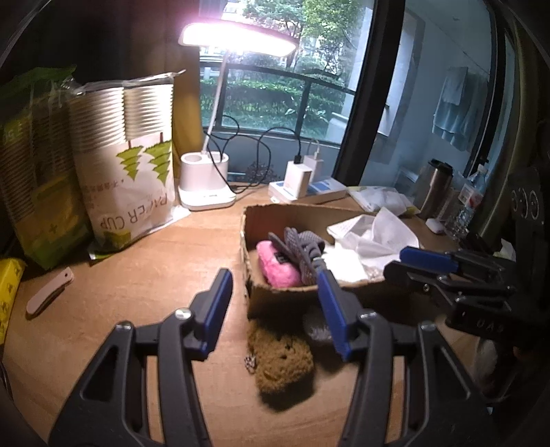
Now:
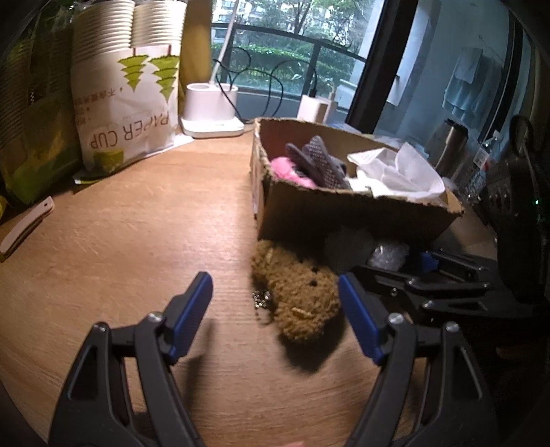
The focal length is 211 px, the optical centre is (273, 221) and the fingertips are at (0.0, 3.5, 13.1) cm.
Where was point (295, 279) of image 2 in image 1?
[270, 352]
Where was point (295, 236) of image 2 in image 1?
[279, 314]
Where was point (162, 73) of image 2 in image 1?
[157, 160]
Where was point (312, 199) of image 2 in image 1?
[285, 295]
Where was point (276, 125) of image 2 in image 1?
[260, 211]
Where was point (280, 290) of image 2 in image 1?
[259, 357]
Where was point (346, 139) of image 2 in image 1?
[325, 213]
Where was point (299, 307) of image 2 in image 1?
[269, 371]
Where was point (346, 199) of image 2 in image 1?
[313, 293]
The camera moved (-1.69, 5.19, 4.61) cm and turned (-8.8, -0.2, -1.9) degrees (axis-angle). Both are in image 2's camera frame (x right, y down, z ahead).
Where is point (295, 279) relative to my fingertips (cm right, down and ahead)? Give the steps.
Match in image 1: (270, 352)
Lens distortion: too large to triangulate
Depth ≈ 12.8 cm
Right of the camera = (x - centre x) · depth / focal length = (295 - 273) · 12.8 / 211 = 1.3 cm
Down from the camera = (y - centre y) · depth / focal length = (279 - 221) · 12.8 / 211 = 3.5 cm
From the fingertips = (right, down, depth) - fingertips = (1.3, 3.5, 12.8) - (0.0, 3.5, 13.1) = (1.3, 0.0, -0.3) cm
Would closing now pinch that exact spot? yes
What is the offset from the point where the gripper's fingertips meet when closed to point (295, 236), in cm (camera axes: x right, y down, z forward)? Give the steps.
Match in image 1: (279, 314)
Lens distortion: too large to triangulate
Depth ≈ 17.2 cm
Right of the camera = (x - centre x) · depth / focal length = (295 - 273) · 17.2 / 211 = 1.8 cm
Down from the camera = (y - centre y) · depth / focal length = (236 - 221) · 17.2 / 211 = 1.2 cm
From the fingertips = (right, down, depth) - fingertips = (1.8, 1.2, 17.2) - (0.0, 3.5, 13.1) = (1.8, -2.3, 4.1) cm
Would closing now pinch that exact spot? no
